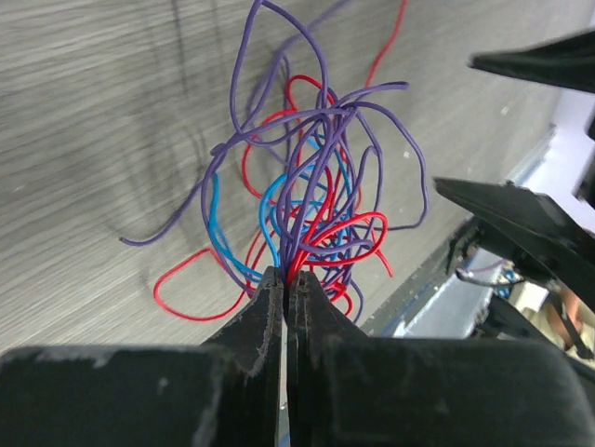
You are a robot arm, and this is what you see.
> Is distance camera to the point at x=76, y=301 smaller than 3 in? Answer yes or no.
No.
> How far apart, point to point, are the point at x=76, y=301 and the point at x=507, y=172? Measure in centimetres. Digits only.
64
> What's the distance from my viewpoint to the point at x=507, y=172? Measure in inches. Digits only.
25
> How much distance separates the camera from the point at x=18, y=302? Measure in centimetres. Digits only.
15
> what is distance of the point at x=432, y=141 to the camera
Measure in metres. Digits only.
0.36
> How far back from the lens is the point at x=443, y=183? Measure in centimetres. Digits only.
26
